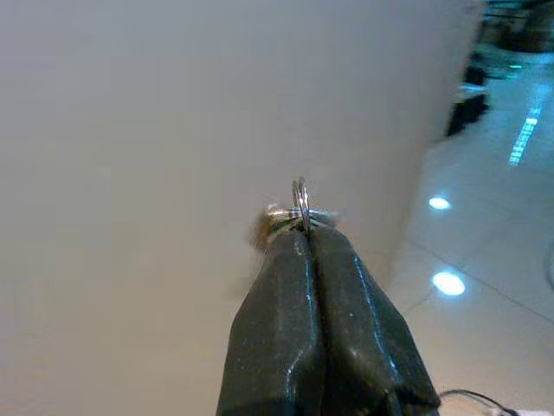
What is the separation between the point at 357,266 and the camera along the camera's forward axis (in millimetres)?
73

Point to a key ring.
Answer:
[299,203]

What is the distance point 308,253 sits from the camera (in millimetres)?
80

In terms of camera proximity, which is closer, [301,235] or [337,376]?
[337,376]

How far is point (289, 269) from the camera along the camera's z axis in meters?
0.071

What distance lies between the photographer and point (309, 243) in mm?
87

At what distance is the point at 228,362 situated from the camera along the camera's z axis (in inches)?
2.40

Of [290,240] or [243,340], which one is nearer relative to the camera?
[243,340]

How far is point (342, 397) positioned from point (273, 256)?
30 millimetres

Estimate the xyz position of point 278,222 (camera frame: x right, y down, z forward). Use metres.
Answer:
(0.000, 0.004, 0.112)

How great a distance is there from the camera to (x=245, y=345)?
6.1 cm

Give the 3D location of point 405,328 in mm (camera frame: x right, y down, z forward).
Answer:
(23, 22, 64)

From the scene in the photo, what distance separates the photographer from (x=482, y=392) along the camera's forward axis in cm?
80.0

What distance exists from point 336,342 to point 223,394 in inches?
0.80

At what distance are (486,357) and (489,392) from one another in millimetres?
82

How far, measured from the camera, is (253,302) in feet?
0.220
